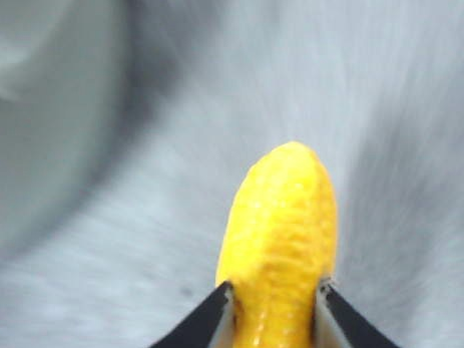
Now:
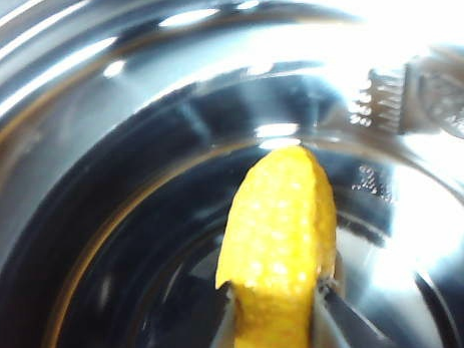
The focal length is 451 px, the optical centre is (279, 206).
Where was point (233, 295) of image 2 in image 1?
on the gripper
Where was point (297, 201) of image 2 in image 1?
moved
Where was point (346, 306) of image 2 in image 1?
on the gripper
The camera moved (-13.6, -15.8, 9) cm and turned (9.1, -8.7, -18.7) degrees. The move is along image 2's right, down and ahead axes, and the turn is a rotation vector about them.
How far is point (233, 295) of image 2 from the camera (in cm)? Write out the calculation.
In image 1: it moves with the camera, so can't triangulate
Depth ≈ 12.0 cm
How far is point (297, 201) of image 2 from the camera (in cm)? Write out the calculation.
In image 1: it moved, so can't triangulate
Depth ≈ 13.1 cm
